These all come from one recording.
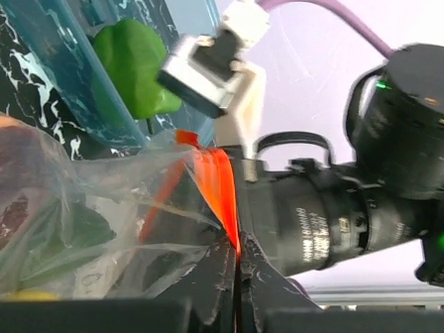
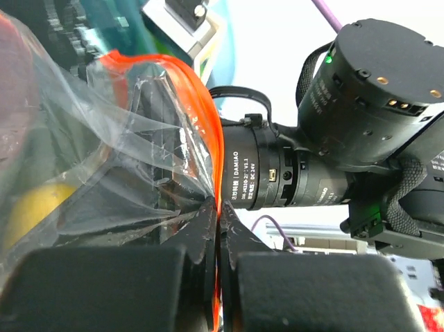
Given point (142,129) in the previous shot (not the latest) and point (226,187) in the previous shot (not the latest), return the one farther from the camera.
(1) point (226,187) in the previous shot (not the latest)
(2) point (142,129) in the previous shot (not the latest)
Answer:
(2) point (142,129) in the previous shot (not the latest)
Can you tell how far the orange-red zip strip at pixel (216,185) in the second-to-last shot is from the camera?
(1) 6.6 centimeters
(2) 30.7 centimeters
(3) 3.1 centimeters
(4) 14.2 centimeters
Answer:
(4) 14.2 centimeters
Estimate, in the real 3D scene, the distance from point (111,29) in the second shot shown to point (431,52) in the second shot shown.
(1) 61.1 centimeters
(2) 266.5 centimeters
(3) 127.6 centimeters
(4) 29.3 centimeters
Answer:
(4) 29.3 centimeters
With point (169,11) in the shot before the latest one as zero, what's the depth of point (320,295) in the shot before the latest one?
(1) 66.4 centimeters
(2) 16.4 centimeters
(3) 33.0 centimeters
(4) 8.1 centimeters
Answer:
(3) 33.0 centimeters
